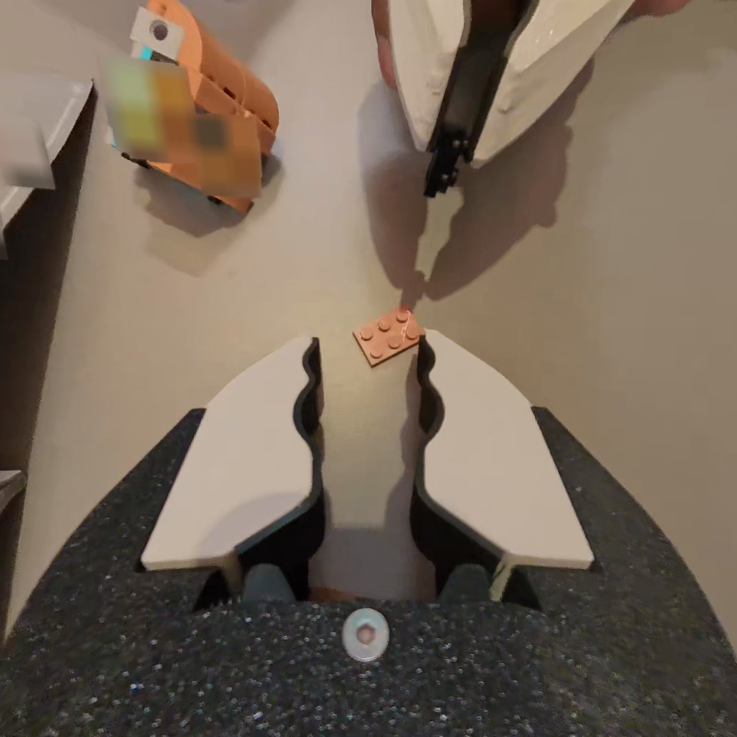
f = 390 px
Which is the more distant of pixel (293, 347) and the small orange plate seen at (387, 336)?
the small orange plate seen at (387, 336)

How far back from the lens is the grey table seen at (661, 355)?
around 16.8 cm

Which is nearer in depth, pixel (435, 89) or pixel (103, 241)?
pixel (435, 89)

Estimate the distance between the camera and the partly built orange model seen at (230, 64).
around 13.4 cm

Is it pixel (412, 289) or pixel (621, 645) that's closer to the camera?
pixel (621, 645)

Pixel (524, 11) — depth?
around 9.2 cm

